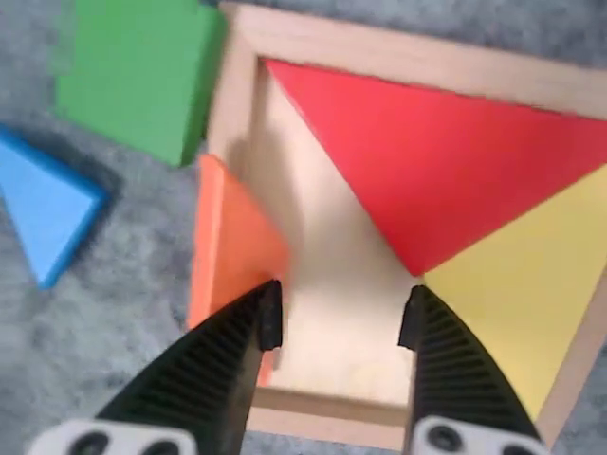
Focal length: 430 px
**Question:** Find the distance between the green square near (133,77) and the camera.
Options: 10.2 centimeters | 5.3 centimeters
**Answer:** 10.2 centimeters

**Question:** In this image, which is closer: pixel (275,388) or the square wooden tray near (380,57)?
Options: pixel (275,388) | the square wooden tray near (380,57)
**Answer:** the square wooden tray near (380,57)

**Question:** From where this photo was taken, how far away is the red triangle near (436,162)?
Options: 11.3 centimeters | 5.7 centimeters | 8.0 centimeters
**Answer:** 11.3 centimeters

**Question:** What's the depth of the blue triangle near (44,212) in this frame?
Options: 7.8 centimeters | 11.6 centimeters
**Answer:** 11.6 centimeters

**Question:** How far does the camera sit from pixel (122,257)?
Options: 13.0 centimeters | 20.6 centimeters
**Answer:** 13.0 centimeters

**Question:** What distance separates pixel (276,70) from the camera?
Options: 40.9 centimeters | 16.8 centimeters | 10.8 centimeters | 26.2 centimeters
**Answer:** 10.8 centimeters

**Question:** What is the depth value of pixel (304,400)?
Options: 14.3 centimeters | 28.6 centimeters | 10.1 centimeters | 20.2 centimeters
**Answer:** 14.3 centimeters

**Question:** Pixel (427,309) is how far from the camera?
Options: 109.2 centimeters | 11.1 centimeters | 50.9 centimeters | 23.8 centimeters
**Answer:** 11.1 centimeters

